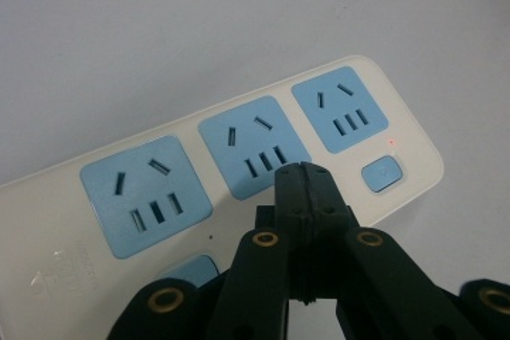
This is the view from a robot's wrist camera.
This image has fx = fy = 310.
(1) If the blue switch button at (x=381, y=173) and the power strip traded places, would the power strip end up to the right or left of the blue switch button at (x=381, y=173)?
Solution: Right
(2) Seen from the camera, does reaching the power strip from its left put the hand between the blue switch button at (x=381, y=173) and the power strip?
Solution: No
